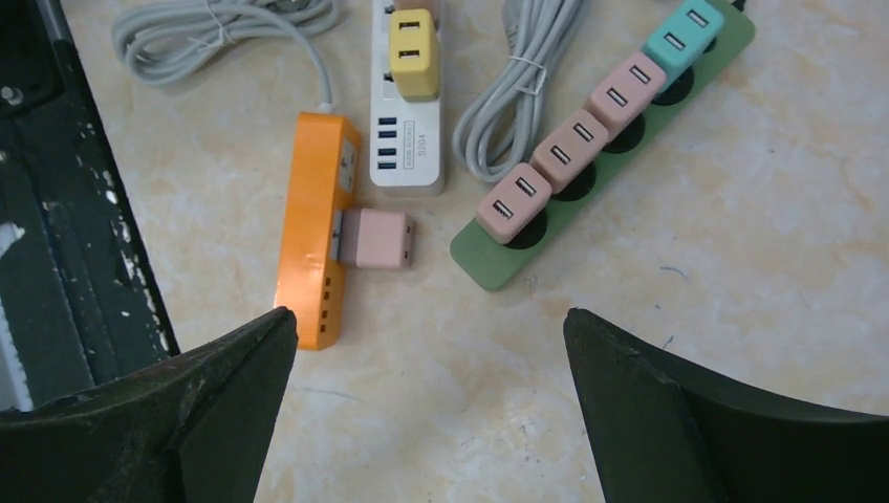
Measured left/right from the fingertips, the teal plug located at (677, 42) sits 5 in to the right.
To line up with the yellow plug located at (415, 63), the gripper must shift left.
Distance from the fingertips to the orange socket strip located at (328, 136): 7 in.
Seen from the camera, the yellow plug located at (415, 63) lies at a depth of 10 in.
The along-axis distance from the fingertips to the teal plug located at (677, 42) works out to 7 in.
